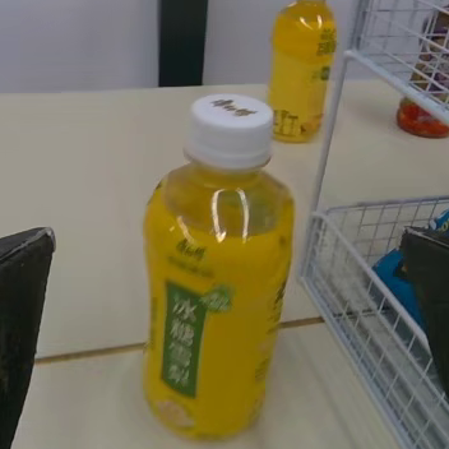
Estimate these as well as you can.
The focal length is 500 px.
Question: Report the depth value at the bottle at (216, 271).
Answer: Judging by eye, the bottle at (216, 271) is 0.175 meters from the camera.

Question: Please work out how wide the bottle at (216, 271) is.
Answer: For the bottle at (216, 271), the width is 0.054 meters.

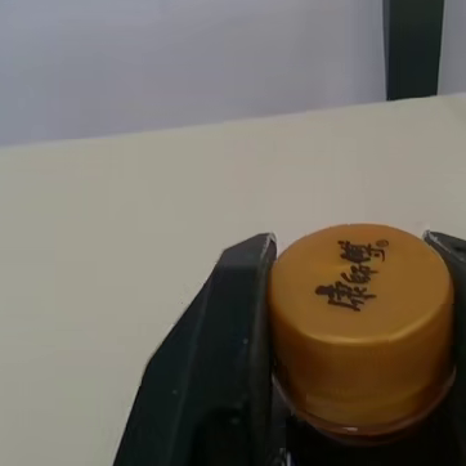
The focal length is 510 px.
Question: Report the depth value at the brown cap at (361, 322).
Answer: Judging by eye, the brown cap at (361, 322) is 0.073 meters from the camera.

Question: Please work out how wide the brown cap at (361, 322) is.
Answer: For the brown cap at (361, 322), the width is 0.027 meters.

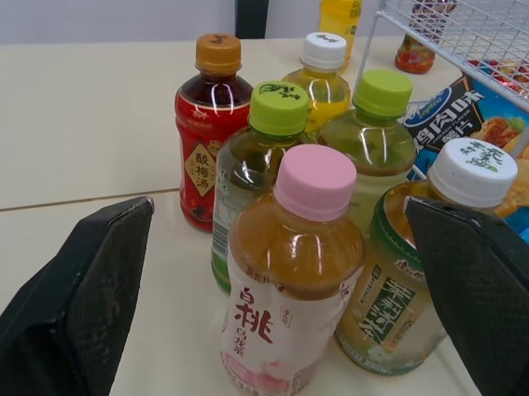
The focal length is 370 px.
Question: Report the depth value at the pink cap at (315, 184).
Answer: Judging by eye, the pink cap at (315, 184) is 0.134 meters from the camera.

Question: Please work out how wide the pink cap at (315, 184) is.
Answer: For the pink cap at (315, 184), the width is 0.029 meters.

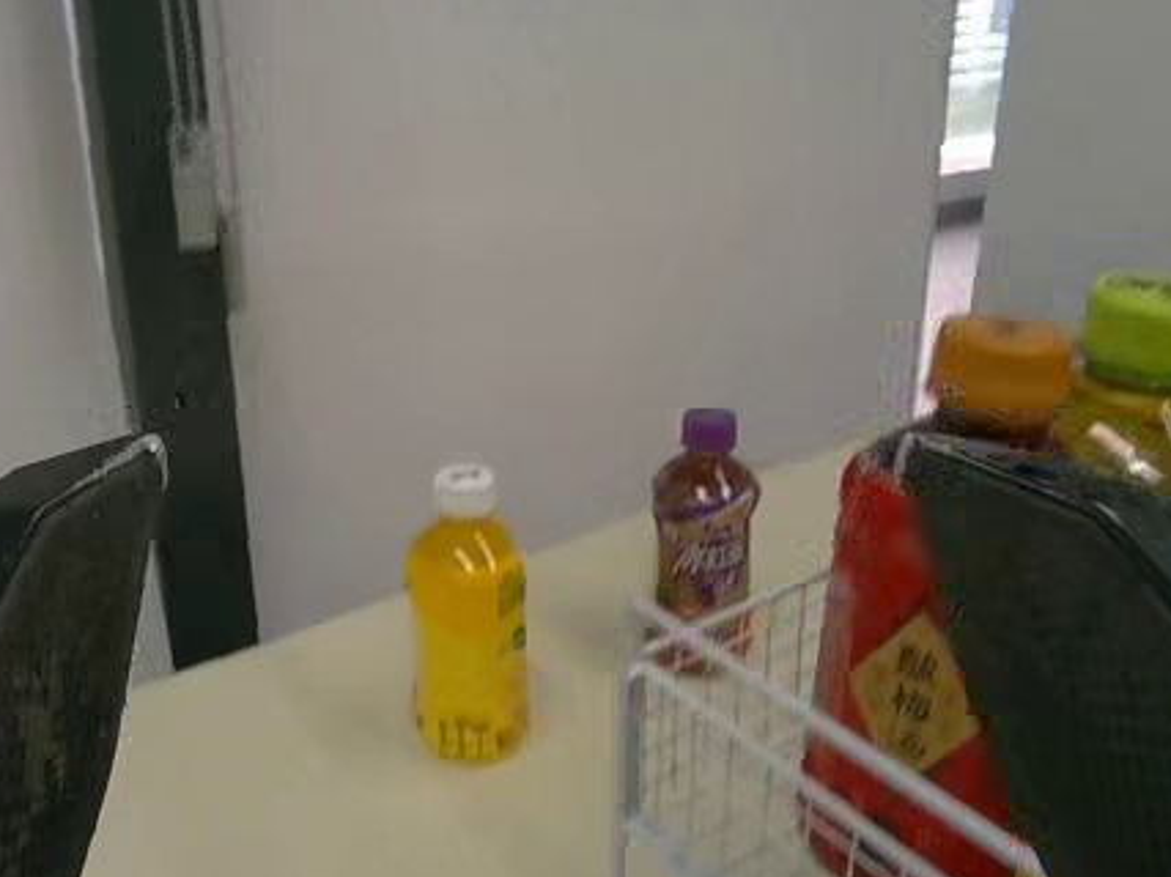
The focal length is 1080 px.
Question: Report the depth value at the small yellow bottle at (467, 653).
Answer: Judging by eye, the small yellow bottle at (467, 653) is 0.523 meters from the camera.

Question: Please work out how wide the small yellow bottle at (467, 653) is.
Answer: For the small yellow bottle at (467, 653), the width is 0.054 meters.

